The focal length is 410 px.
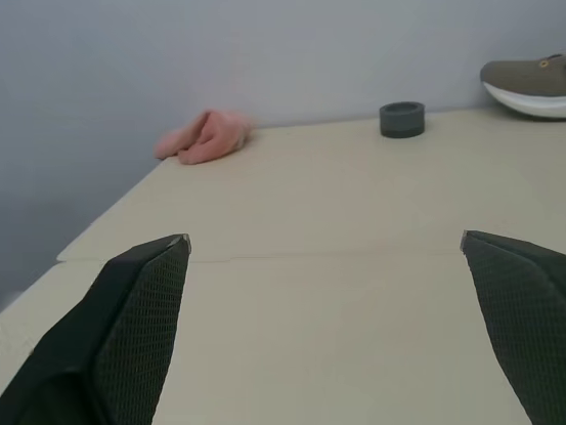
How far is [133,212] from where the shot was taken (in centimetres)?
49.8

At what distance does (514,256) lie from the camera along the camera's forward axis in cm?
7.8

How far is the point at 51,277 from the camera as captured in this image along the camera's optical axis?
397 millimetres

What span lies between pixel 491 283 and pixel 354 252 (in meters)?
0.25

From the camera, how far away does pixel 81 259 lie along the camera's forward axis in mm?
416

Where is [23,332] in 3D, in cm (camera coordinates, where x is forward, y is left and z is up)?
(32.6, 20.8, -9.6)

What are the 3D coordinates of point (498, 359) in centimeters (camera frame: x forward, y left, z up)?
(8.6, -4.7, -3.2)

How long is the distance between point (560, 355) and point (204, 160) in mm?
560

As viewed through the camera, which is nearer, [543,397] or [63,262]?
[543,397]

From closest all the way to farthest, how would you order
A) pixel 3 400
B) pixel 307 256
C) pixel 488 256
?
pixel 3 400
pixel 488 256
pixel 307 256

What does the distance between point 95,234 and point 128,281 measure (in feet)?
1.42

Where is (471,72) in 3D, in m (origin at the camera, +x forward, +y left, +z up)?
(0.587, -0.281, 0.209)

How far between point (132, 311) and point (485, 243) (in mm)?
75

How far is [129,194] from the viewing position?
0.55 meters

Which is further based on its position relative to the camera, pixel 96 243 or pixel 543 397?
pixel 96 243

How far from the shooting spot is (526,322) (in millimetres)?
75

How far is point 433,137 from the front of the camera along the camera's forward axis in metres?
0.53

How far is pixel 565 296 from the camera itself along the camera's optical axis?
64 mm

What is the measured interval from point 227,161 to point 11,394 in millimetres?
545

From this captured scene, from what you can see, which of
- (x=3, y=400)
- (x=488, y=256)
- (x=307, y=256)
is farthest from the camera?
(x=307, y=256)

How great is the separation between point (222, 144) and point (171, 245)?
508 mm

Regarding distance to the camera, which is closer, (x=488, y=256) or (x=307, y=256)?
(x=488, y=256)

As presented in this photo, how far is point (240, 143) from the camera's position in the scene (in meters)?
0.61
